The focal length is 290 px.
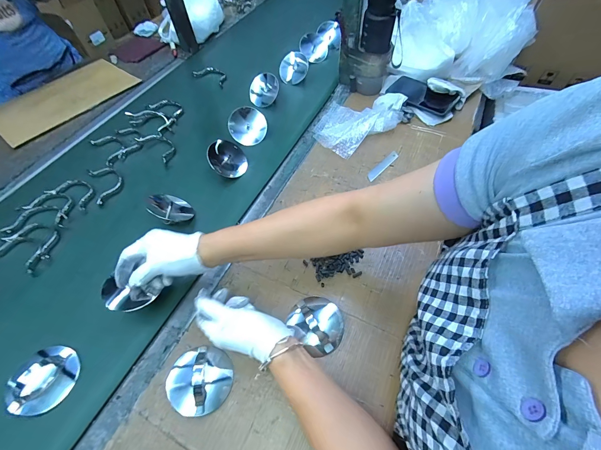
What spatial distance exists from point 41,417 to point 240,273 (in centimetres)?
31.4

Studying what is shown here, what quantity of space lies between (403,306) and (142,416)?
0.39 metres

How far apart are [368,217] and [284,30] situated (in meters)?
0.99

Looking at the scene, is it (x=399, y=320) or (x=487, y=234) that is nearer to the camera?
(x=487, y=234)

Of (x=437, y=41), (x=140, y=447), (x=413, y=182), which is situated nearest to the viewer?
(x=413, y=182)

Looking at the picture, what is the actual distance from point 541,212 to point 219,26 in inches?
46.38

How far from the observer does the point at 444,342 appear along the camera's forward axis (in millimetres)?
233

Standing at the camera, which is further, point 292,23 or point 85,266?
point 292,23

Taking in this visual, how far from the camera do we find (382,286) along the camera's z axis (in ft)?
1.54

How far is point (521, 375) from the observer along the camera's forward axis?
18.6 centimetres

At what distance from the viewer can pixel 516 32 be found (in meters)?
0.67

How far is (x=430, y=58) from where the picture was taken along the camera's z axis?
2.392 ft

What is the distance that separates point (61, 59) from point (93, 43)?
1550 millimetres

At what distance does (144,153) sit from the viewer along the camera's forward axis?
66.1 cm

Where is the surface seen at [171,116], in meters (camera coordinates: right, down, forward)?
(-0.329, -0.277, 0.734)

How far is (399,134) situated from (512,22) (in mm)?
381

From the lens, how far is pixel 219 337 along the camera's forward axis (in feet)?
1.24

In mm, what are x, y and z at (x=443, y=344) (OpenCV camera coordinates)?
(115, 96, 232)

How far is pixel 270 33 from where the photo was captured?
102.0cm

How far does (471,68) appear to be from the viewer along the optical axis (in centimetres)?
74.6

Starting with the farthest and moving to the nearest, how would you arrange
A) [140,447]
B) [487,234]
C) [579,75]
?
[579,75] → [140,447] → [487,234]

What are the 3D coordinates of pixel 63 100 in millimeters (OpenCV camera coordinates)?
(-676, -357, 822)

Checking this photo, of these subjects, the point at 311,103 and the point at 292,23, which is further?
the point at 292,23
